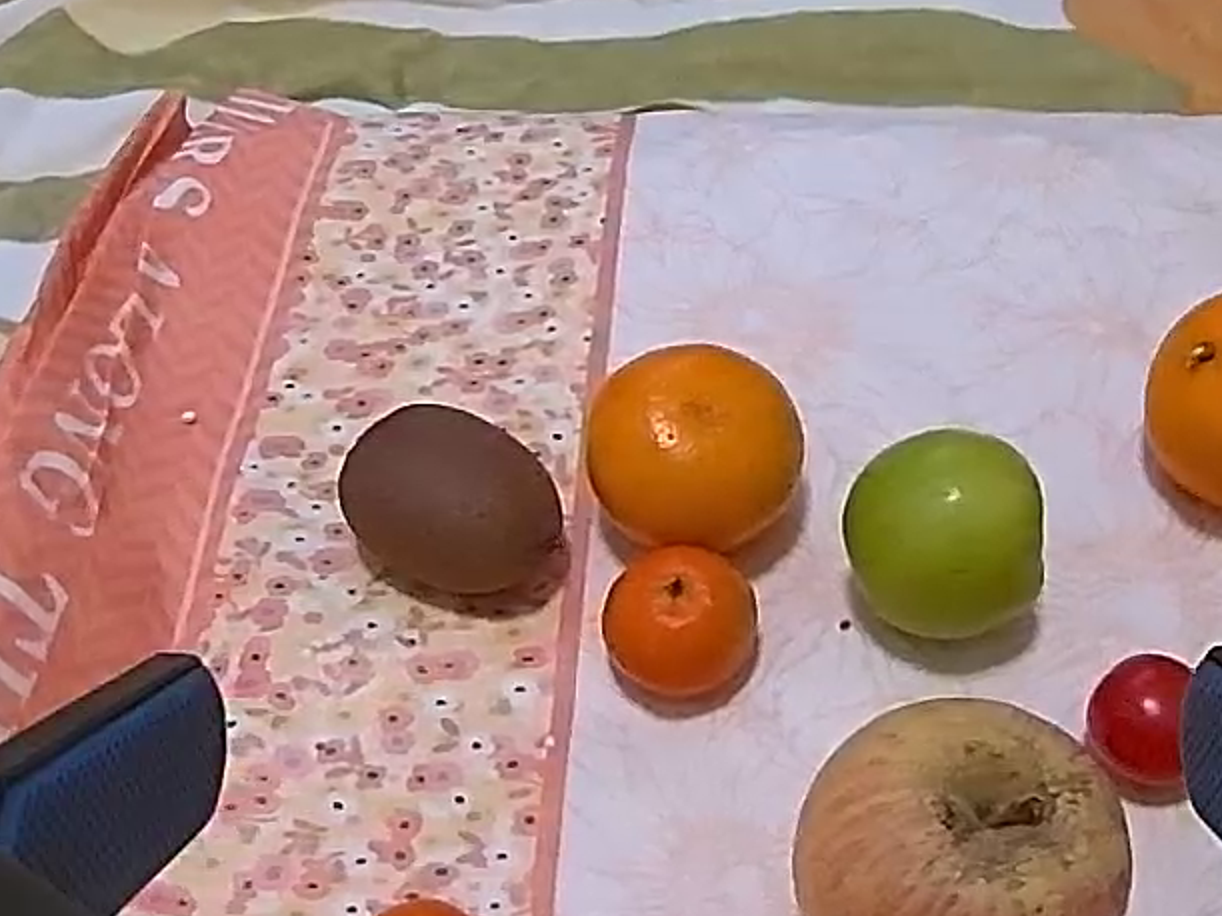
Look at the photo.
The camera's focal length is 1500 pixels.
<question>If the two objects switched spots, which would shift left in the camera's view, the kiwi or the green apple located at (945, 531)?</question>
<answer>The green apple</answer>
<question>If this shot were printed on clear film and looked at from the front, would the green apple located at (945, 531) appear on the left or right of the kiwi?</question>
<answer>Right</answer>
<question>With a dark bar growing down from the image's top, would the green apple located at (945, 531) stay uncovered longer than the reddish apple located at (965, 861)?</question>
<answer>No</answer>
